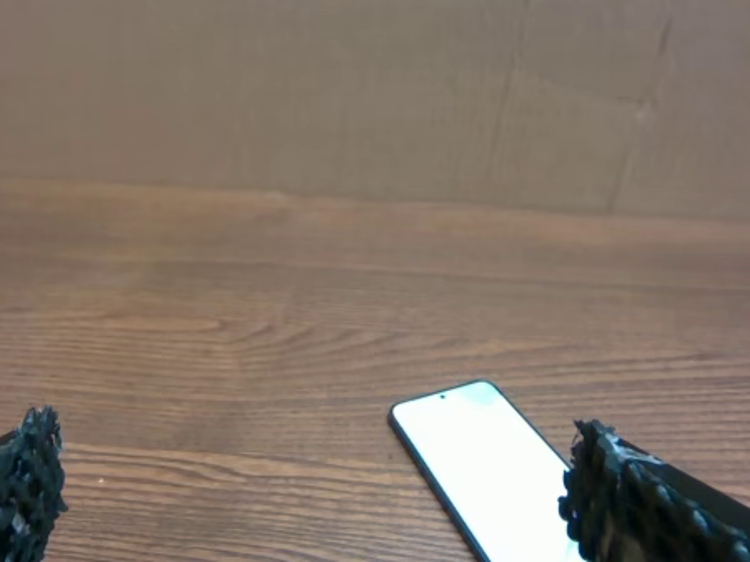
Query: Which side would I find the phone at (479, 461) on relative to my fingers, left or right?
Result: Right, that's it.
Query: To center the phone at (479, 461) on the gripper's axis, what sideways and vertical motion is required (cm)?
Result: It's 8.6 centimetres right and 15.4 centimetres down.
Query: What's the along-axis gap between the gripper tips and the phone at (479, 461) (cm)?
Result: Roughly 14.5 centimetres.
